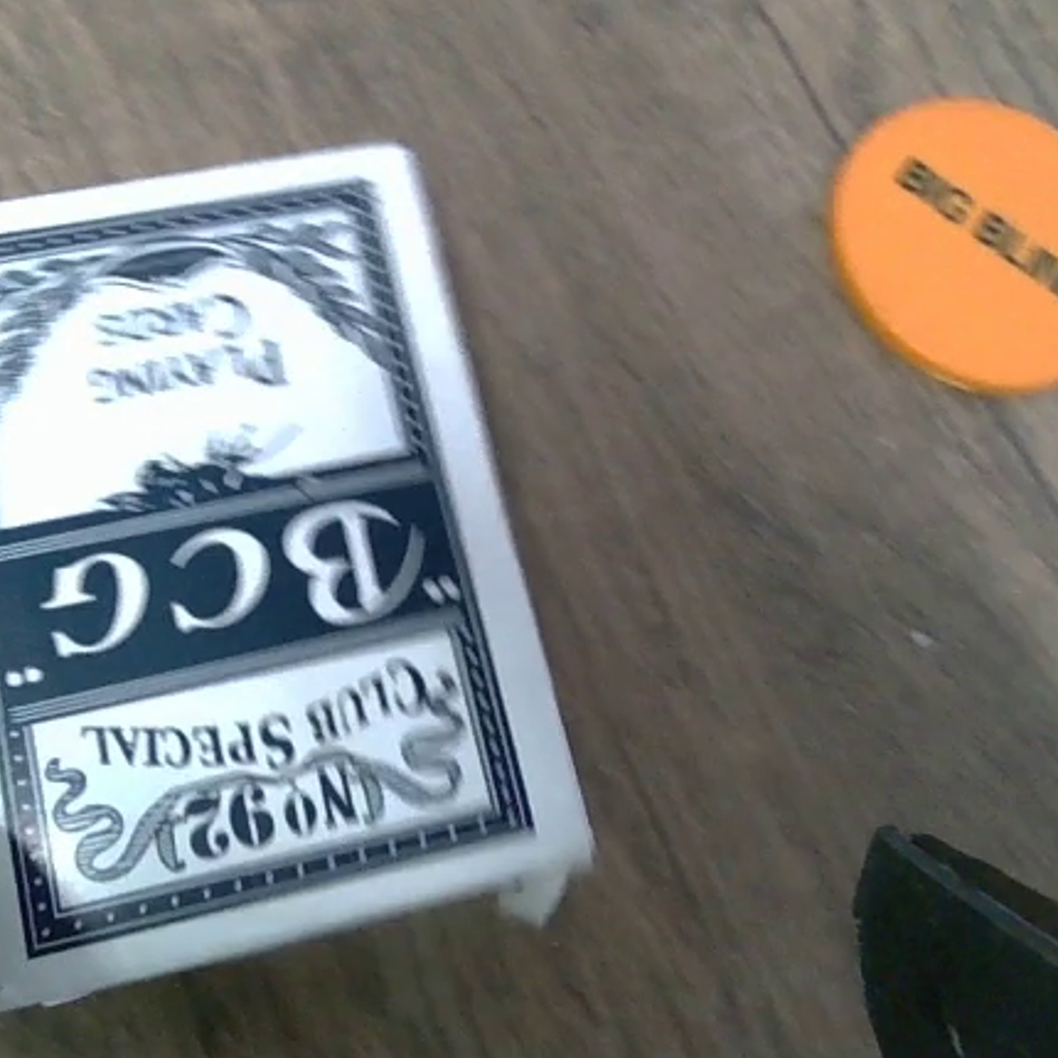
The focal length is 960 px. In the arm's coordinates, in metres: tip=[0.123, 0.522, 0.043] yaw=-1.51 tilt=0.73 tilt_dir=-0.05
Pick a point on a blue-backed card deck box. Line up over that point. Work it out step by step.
Blue-backed card deck box: at (217, 574)
Where the gripper would land: (405, 890)
Error right in the picture ~ -0.021 m
Error up in the picture ~ 0.033 m
Picture right, in the arm's axes = (cos(yaw), sin(yaw)) = (cos(-1.51), sin(-1.51)) = (0.061, -0.998)
Picture up, in the arm's axes = (-sin(yaw), cos(yaw)) = (0.998, 0.061)
Move = error right * picture right + error up * picture up = -0.021 * (0.061, -0.998) + 0.033 * (0.998, 0.061) = (0.032, 0.023) m
New position = tip + move = (0.123, 0.522) + (0.032, 0.023) = (0.155, 0.545) m
Length of the move = sqrt(0.032**2 + 0.023**2) = 0.039 m
Lined up already (within 0.02 m)? 0.039 >= 0.02, so no
